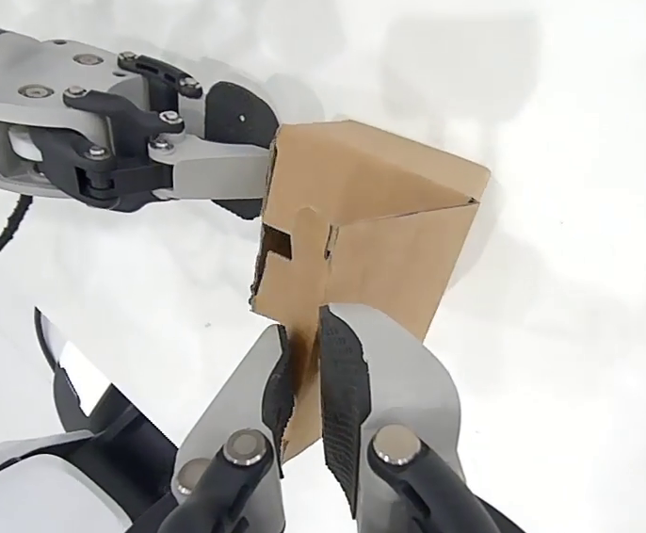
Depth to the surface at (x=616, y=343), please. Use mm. Roughly 230 mm.
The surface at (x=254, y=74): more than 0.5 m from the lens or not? Nope.
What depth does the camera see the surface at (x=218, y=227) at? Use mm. Roughly 309 mm.
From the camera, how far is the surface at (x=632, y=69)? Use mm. Roughly 199 mm.
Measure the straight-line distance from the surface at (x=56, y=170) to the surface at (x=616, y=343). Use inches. Roughly 10.9 in.
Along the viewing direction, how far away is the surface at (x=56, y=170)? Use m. Roughly 0.183 m.
